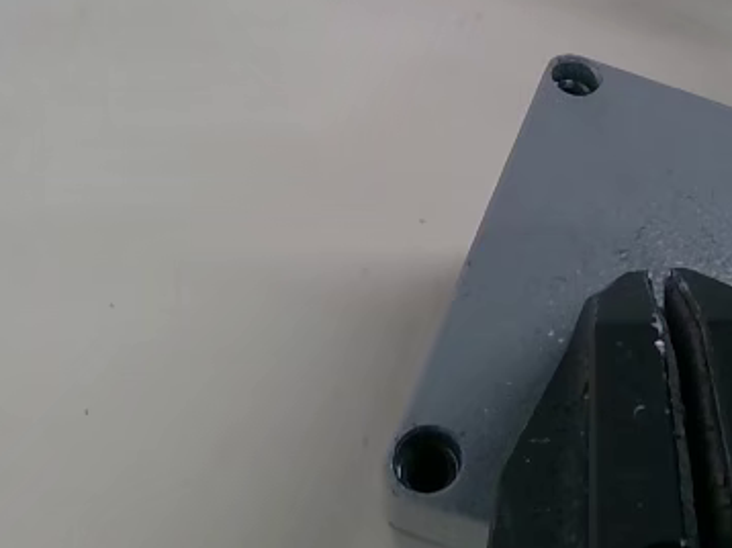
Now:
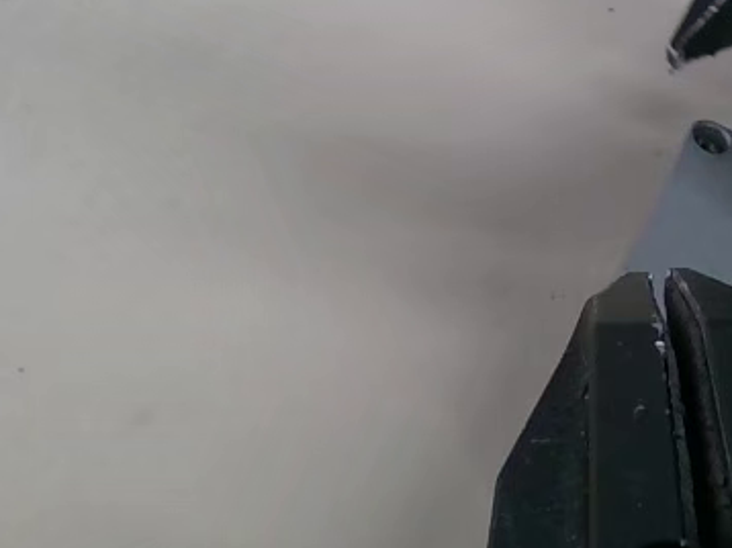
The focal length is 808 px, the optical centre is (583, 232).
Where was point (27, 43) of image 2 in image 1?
out of view
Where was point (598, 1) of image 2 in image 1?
out of view
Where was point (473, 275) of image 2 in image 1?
[334, 274]
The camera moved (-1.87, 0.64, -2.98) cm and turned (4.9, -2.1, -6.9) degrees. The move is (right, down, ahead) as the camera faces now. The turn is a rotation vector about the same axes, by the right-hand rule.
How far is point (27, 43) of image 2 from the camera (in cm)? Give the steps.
Match in image 1: out of view, so can't triangulate
Estimated depth ≈ 19.8 cm
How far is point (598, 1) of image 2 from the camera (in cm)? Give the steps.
Match in image 1: out of view, so can't triangulate
Estimated depth ≈ 25.9 cm
